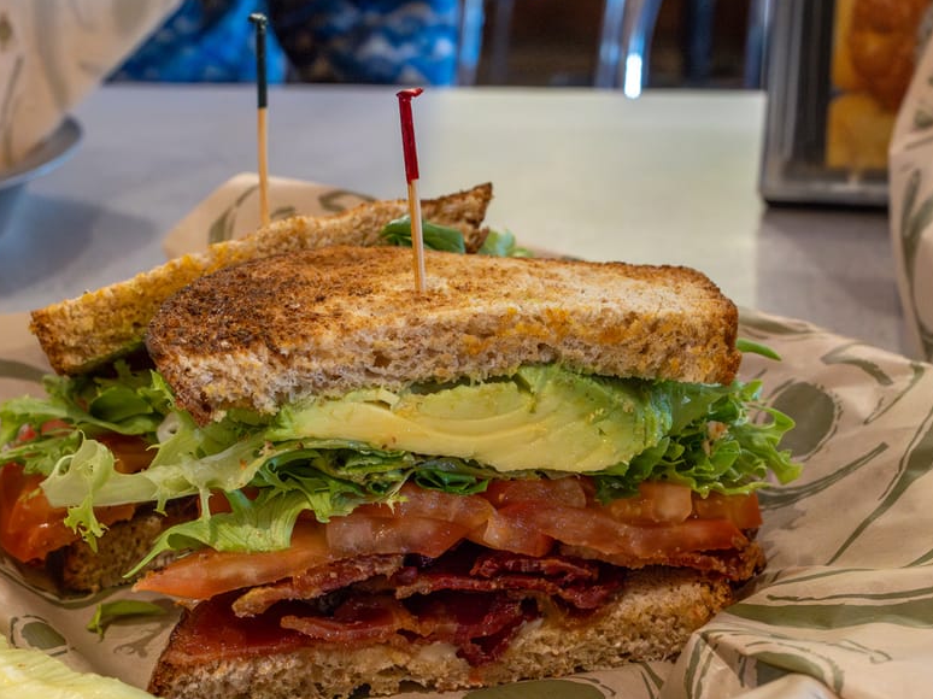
dist the sliced tomato near (628, 534) to the sandwich near (434, 471)? Answer: Approximately 0.042 metres
Of the spot at (91, 22) and the sandwich near (434, 471), which one is farther from the camera? Answer: The spot at (91, 22)
So how far away from us is the black-topped toothpick near (262, 109) in this picture? Answer: Approximately 0.418 metres
